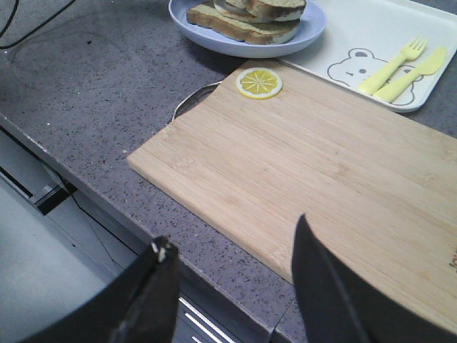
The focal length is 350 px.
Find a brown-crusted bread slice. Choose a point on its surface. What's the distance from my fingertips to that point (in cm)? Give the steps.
Where the fingertips would meet: pixel (235, 259), depth ≈ 11.7 cm
Brown-crusted bread slice: pixel (203, 14), depth ≈ 49.9 cm
Forward = object depth - fingertip depth = 49.9 - 11.7 = 38.2 cm
Right of the fingertips ≈ -3.5 cm
Down from the fingertips ≈ -24.1 cm
Straight-line distance = sqrt(forward^2 + right^2 + down^2) = sqrt(38.2^2 + (-3.5)^2 + (-24.1)^2) = 45.3 cm
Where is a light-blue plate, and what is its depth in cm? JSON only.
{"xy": [313, 21], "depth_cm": 51.4}
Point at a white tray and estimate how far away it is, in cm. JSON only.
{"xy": [367, 31], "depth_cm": 54.1}
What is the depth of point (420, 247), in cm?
30.2
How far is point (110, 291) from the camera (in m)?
0.080
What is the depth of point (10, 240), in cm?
124.7
